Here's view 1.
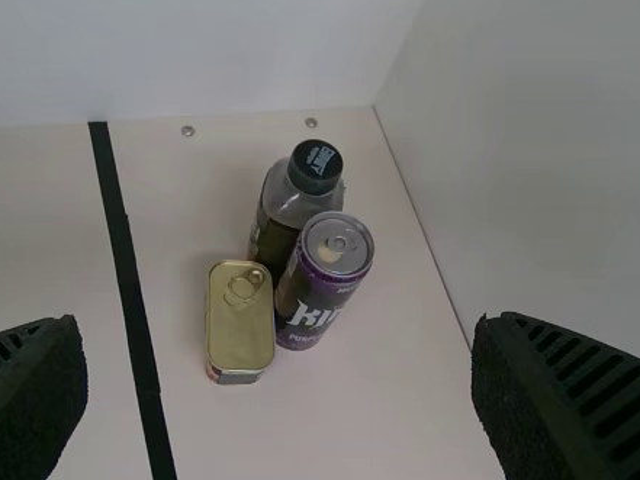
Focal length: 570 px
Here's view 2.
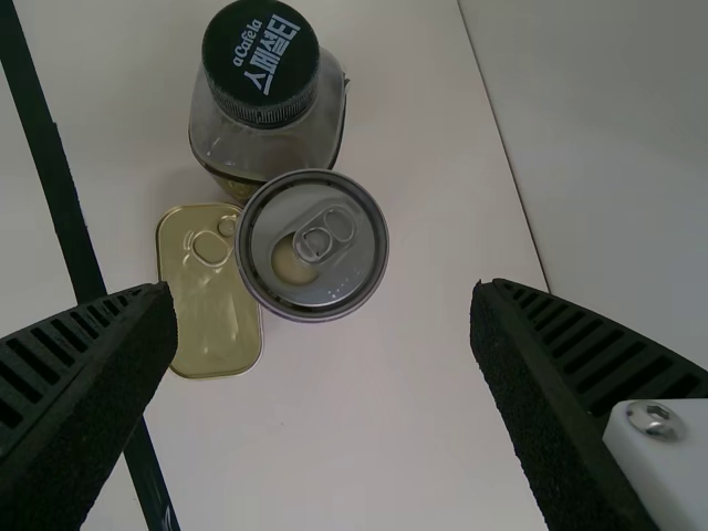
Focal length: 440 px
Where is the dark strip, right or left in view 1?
Left

